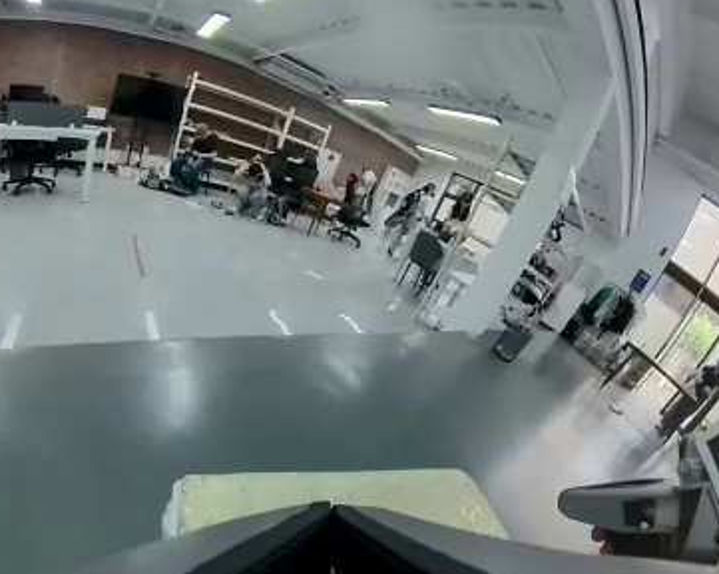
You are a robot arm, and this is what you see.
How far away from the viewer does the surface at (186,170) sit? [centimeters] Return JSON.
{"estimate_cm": 452}
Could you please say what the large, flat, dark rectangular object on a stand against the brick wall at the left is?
It appears to be a large screen on a stand.
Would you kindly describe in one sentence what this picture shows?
It shows a tilted, wide-angle view of a large open workspace with a shiny floor, desks, chairs, shelving and several people in the background.
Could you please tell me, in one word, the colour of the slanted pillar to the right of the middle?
White
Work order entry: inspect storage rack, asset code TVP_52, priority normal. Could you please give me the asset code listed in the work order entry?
The asset code is TVP_52.
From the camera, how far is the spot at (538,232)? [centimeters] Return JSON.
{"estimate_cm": 231}
